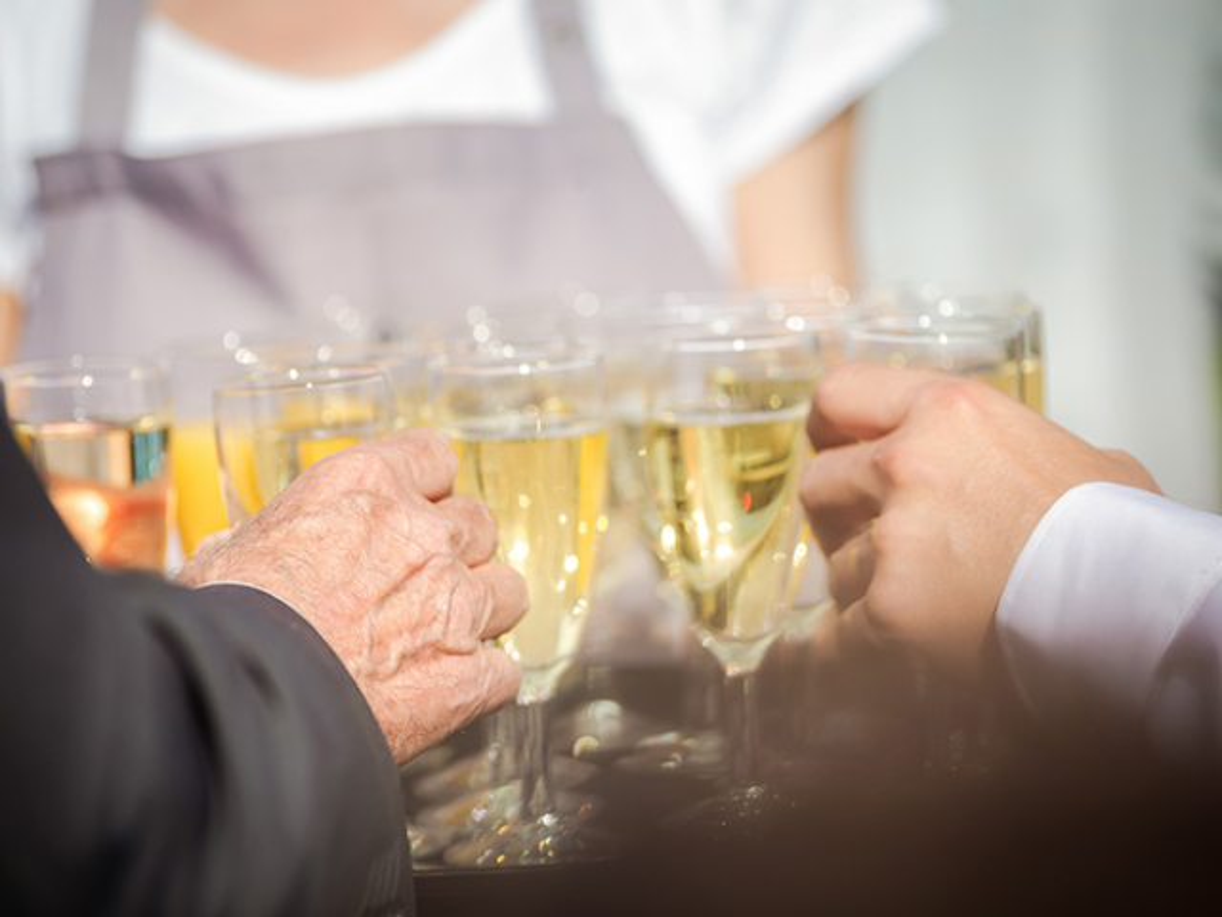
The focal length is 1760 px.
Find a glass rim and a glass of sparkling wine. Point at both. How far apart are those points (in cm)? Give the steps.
Glass rim: at (938, 327), depth ≈ 63.5 cm
Glass of sparkling wine: at (541, 537), depth ≈ 61.4 cm
Gap in the image plane ≈ 16.1 cm
Depth gap = 63.5 − 61.4 = 2.1 cm
Straight-line distance = √(gap in the image plane² + depth gap²) = √(16.1² + 2.1²) = 16.2 cm
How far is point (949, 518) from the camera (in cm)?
58.0
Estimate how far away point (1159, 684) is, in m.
0.530
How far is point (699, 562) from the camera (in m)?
0.632
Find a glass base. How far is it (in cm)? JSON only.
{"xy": [533, 845], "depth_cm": 56.3}
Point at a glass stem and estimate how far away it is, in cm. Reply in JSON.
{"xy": [743, 726], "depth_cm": 60.6}
